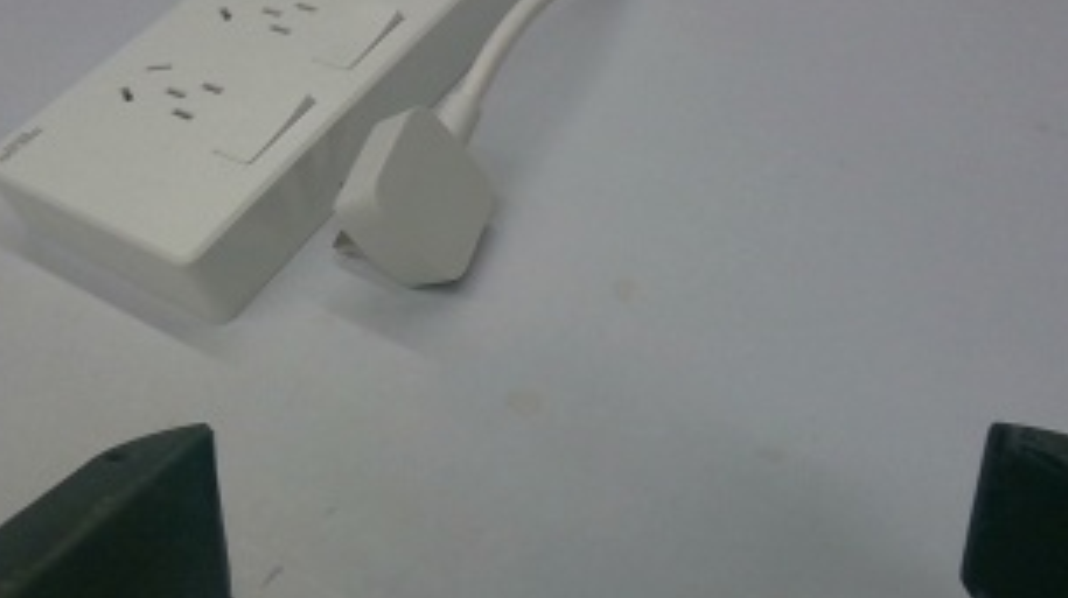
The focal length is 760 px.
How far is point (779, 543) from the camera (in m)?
0.163
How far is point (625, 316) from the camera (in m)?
0.198
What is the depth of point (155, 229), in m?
0.194
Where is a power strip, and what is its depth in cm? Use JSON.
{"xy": [173, 173], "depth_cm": 20.5}
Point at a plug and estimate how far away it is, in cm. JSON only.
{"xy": [414, 201], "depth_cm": 18.7}
